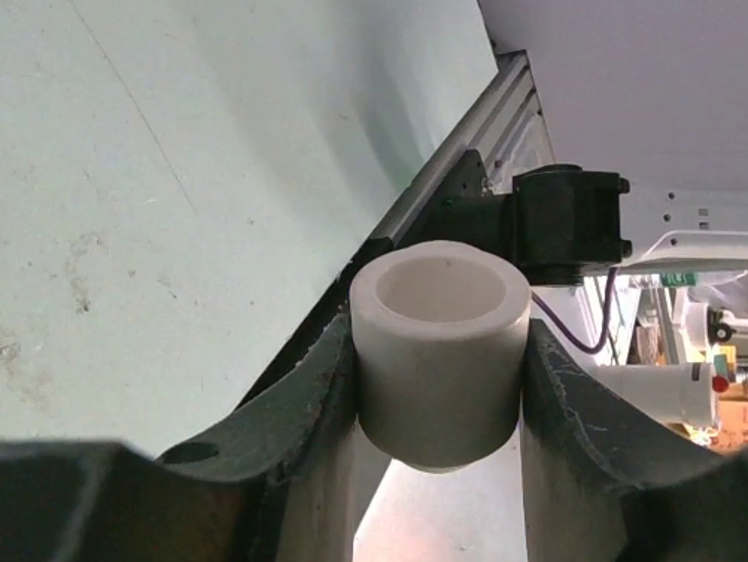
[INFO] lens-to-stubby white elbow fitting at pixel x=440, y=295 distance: 0.131 metres.
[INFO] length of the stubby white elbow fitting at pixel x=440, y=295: 0.045 metres.
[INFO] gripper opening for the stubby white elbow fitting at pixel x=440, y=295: 0.030 metres.
